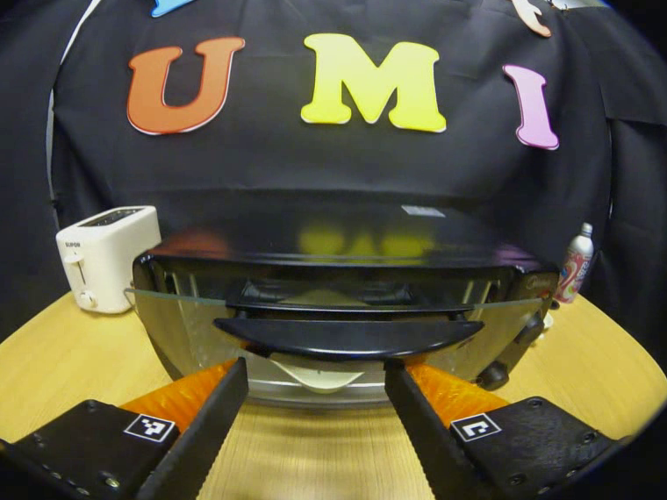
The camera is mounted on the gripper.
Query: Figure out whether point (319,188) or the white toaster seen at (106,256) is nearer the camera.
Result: The white toaster seen at (106,256).
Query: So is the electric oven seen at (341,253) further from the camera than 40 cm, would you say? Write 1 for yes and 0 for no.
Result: 0
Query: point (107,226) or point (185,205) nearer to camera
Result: Point (107,226).
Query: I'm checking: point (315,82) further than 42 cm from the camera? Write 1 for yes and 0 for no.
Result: 1
